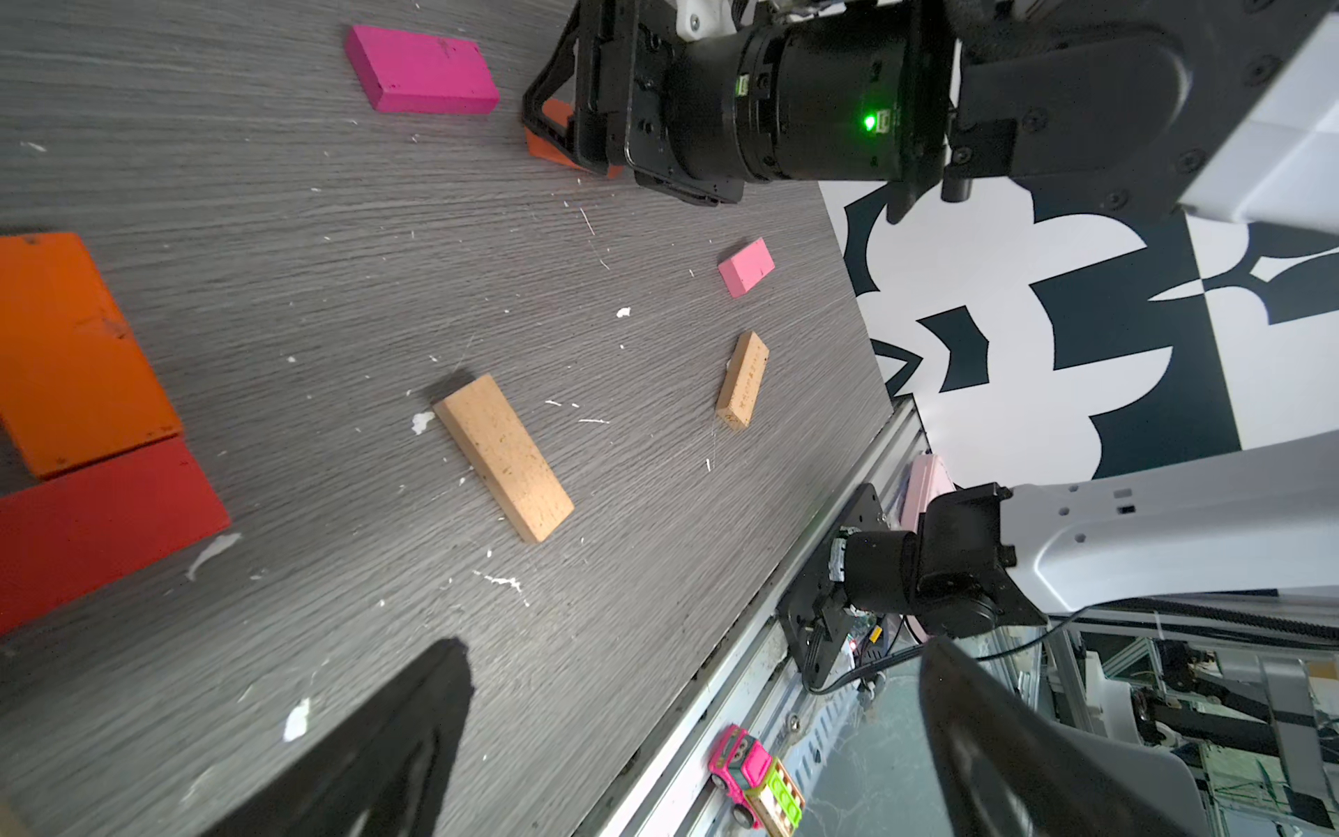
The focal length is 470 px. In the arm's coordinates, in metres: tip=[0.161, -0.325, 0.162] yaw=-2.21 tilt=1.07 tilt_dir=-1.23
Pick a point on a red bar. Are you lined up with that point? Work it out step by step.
Red bar: at (127, 510)
Where the gripper would land if lowered straight down: (425, 624)
Offset right in the image ≈ -0.089 m
Offset up in the image ≈ 0.033 m
Image right, in the arm's axes = (cos(yaw), sin(yaw)) = (cos(-2.21), sin(-2.21)) = (-0.597, -0.803)
Image up, in the arm's axes = (-sin(yaw), cos(yaw)) = (0.803, -0.597)
Move = offset right · image right + offset up · image up = -0.089 · (-0.597, -0.803) + 0.033 · (0.803, -0.597) = (0.080, 0.052) m
Target = tip + move = (0.161, -0.325) + (0.080, 0.052) = (0.241, -0.273) m
Distance to move = √(0.080² + 0.052²) = 0.095 m
Lined up (within 0.02 m)? 0.095 ≥ 0.02, so no
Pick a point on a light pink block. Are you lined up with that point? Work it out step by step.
Light pink block: at (420, 74)
Where the gripper would land if lowered straight down: (425, 624)
Offset right in the image ≈ -0.050 m
Offset up in the image ≈ 0.226 m
Image right, in the arm's axes = (cos(yaw), sin(yaw)) = (cos(-2.21), sin(-2.21)) = (-0.597, -0.803)
Image up, in the arm's axes = (-sin(yaw), cos(yaw)) = (0.803, -0.597)
Move = offset right · image right + offset up · image up = -0.050 · (-0.597, -0.803) + 0.226 · (0.803, -0.597) = (0.211, -0.095) m
Target = tip + move = (0.161, -0.325) + (0.211, -0.095) = (0.372, -0.420) m
Distance to move = √(0.211² + (-0.095)²) = 0.231 m
Lined up (within 0.02 m)? 0.231 ≥ 0.02, so no
